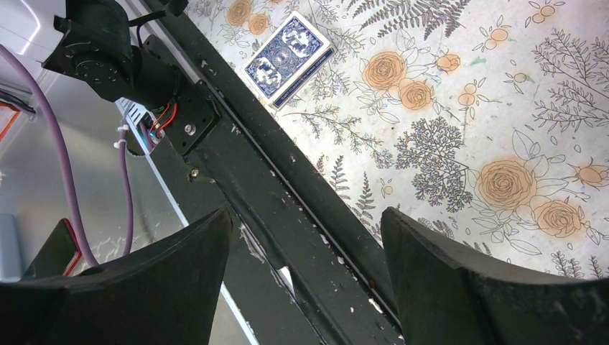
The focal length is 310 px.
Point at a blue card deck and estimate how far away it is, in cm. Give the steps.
Position in the image: (288, 60)
Edges: (258, 91), (316, 29)
Size in pixels = sqrt((316 - 258)^2 + (91 - 29)^2) = 85 px
Physical size: about 8.8 cm
Depth = focal length * physical size / size in pixels = 310 * 8.8 / 85 = 32.1 cm
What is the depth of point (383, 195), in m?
0.280
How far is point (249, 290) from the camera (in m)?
0.315
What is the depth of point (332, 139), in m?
0.310
